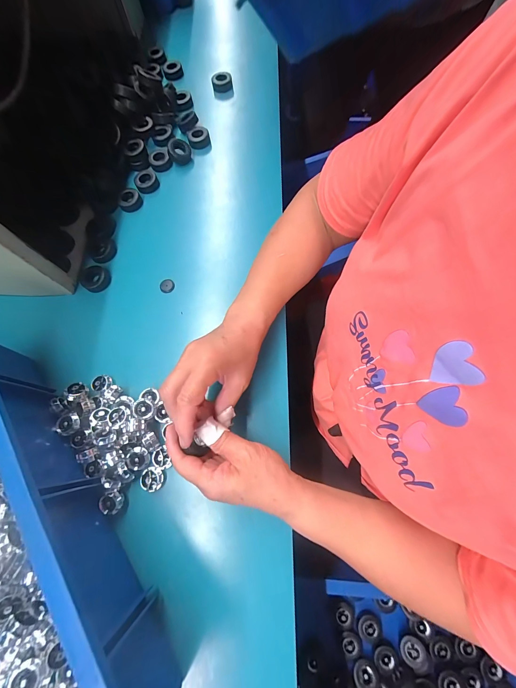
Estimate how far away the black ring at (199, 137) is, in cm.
47.7
